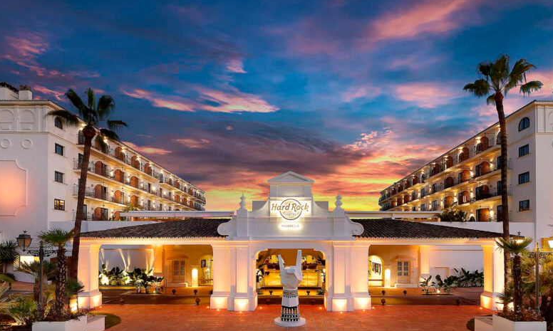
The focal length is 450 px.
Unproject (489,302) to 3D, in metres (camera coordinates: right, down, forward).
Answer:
(10.44, 6.68, 21.79)

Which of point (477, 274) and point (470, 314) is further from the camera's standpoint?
point (477, 274)

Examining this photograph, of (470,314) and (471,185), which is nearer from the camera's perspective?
(470,314)

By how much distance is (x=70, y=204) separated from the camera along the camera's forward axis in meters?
40.9

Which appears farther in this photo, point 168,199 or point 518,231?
point 168,199

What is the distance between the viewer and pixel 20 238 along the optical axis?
62.7 ft

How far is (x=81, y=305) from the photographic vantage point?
22.5 m

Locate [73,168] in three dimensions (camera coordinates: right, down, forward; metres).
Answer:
(-18.24, 0.23, 40.97)

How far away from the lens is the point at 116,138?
23.3m

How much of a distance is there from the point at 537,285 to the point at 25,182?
36.0m

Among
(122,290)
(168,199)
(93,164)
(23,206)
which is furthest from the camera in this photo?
(168,199)

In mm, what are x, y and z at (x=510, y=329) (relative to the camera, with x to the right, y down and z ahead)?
(7760, 5447, 14786)

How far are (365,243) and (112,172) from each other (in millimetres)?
36429

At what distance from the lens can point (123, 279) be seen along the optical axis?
31.0m

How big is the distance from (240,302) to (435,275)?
54.5ft

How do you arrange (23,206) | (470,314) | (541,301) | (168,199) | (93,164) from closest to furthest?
1. (541,301)
2. (470,314)
3. (23,206)
4. (93,164)
5. (168,199)

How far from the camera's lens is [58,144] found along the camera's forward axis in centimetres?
3870

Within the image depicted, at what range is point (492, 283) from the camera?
857 inches

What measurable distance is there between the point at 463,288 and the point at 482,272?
11.5ft

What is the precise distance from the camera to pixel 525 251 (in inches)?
672

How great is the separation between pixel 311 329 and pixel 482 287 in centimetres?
1844

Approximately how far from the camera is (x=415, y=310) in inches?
868

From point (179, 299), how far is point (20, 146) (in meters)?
20.9
